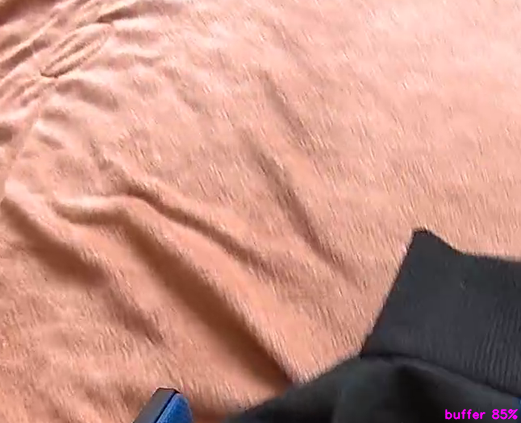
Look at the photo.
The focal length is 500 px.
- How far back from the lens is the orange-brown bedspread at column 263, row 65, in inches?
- 9.4 inches.
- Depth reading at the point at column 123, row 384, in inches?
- 6.5 inches.
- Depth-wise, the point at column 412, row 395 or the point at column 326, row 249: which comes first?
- The point at column 412, row 395.
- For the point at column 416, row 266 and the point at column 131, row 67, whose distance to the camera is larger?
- The point at column 131, row 67.
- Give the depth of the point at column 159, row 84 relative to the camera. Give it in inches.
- 9.8 inches.
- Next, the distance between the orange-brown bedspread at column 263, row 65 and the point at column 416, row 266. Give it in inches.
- 5.2 inches.
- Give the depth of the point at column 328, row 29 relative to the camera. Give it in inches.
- 9.6 inches.
